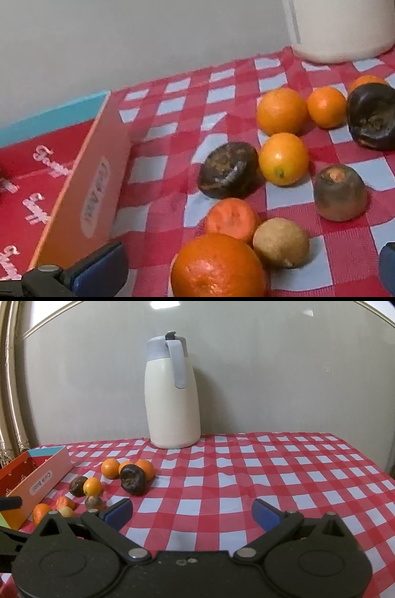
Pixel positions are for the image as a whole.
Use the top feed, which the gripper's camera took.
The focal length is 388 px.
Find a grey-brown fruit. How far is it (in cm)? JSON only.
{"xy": [340, 193], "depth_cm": 19.8}
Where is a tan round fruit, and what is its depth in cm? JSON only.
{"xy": [281, 242], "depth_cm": 17.8}
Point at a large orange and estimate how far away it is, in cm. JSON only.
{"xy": [218, 280], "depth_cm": 15.1}
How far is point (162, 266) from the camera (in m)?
0.205
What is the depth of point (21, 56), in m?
0.514
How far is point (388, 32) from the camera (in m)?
0.395
